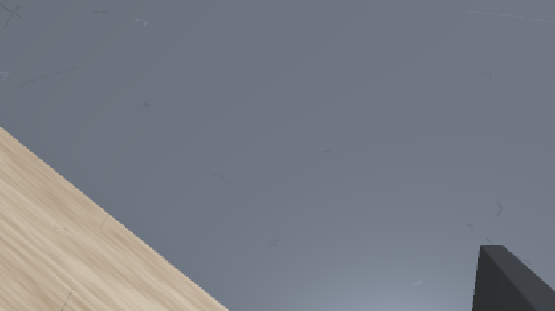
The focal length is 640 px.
The depth of the surface at column 525, row 82 is 0.24 metres.
Between the surface at column 141, row 212 and the surface at column 212, row 68, the one that lies farther from the camera is the surface at column 212, row 68.
The picture puts the surface at column 469, row 42 at a depth of 0.25 metres.
